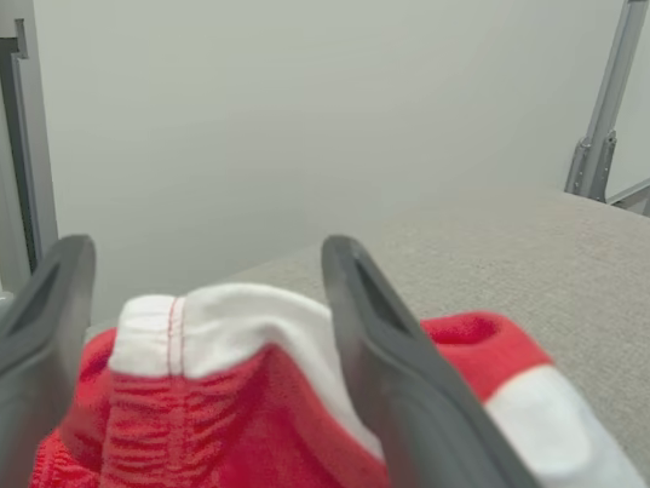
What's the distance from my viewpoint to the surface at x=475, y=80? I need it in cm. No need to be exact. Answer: It's 91cm away.
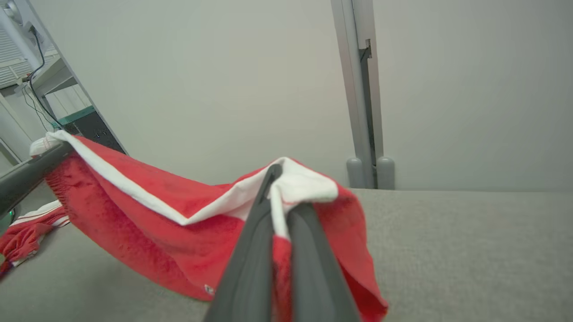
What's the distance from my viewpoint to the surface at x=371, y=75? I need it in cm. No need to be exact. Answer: It's 42cm away.
